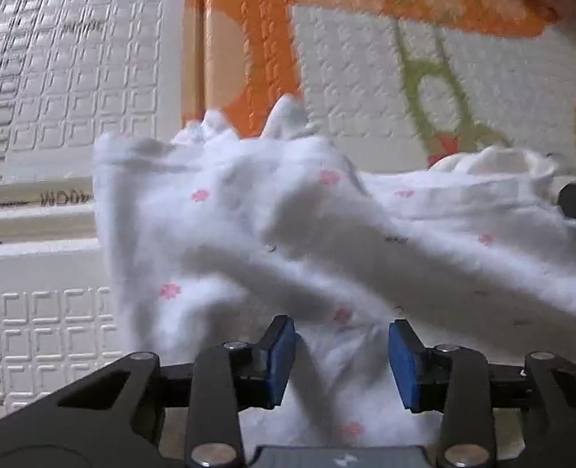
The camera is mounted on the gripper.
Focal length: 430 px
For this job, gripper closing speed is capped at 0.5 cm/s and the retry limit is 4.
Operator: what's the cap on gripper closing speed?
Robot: Gripper closing speed is capped at 0.5 cm/s.
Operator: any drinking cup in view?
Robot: no, none visible
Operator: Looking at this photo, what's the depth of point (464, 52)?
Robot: 292mm.
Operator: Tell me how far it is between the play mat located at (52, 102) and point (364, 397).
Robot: 219mm.
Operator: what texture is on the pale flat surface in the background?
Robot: embossed grid of small blocks
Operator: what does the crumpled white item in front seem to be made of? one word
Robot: fabric
